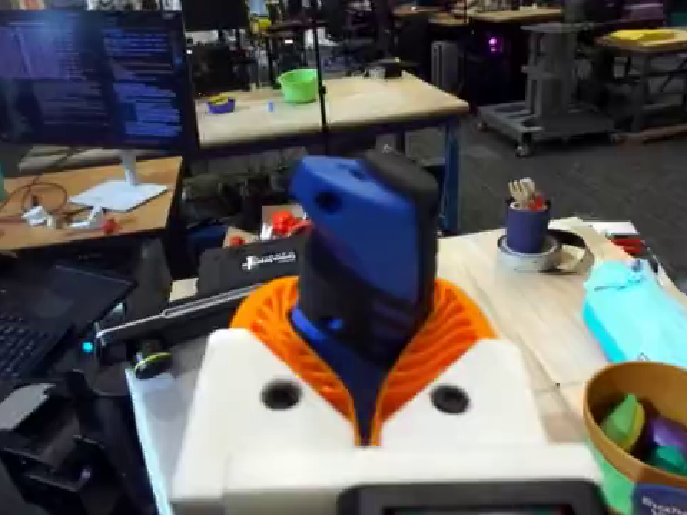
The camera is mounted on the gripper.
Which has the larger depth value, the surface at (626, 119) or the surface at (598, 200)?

surface at (626, 119)

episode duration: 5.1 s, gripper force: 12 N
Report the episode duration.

5.1 s

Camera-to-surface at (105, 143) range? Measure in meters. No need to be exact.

1.5

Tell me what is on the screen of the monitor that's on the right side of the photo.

The monitor is on the left side, not the right, and it shows lines of text on a dark background.

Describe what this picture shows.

A gripper with orange ribbed fingers holds a dark blue object above a cluttered workbench in a workshop with more tables, a monitor and equipment behind it.

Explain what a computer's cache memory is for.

It keeps frequently used data close to the processor so it can be reached faster.

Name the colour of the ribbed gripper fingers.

Bright orange

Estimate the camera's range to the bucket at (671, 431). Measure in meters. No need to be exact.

0.5

